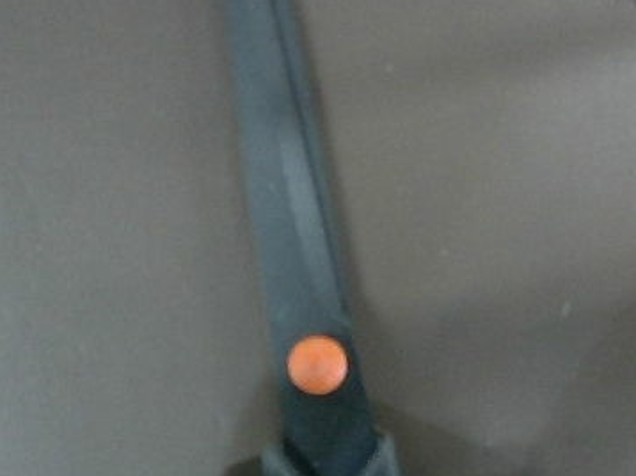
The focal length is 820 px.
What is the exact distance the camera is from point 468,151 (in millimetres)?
145

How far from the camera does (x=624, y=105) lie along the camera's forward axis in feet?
0.471

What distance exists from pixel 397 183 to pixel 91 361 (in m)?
0.064

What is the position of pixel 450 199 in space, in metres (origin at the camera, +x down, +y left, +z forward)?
(-0.007, -0.023, 0.146)

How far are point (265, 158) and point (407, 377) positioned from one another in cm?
4.7

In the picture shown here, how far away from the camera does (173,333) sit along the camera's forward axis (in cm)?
14.9

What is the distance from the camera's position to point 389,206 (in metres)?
0.146

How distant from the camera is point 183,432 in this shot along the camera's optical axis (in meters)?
0.151

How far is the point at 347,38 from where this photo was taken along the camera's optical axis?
14.3cm

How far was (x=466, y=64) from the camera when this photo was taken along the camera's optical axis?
0.143 meters

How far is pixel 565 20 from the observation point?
142mm

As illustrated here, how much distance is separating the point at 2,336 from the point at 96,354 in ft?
0.058

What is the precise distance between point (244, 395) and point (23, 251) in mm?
48

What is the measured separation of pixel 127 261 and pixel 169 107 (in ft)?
0.094

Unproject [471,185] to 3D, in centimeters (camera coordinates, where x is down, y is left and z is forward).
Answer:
(-0.9, -2.7, 14.5)

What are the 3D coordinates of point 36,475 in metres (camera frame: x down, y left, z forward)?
(0.045, 0.053, 0.152)

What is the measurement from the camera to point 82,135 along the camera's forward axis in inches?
5.74
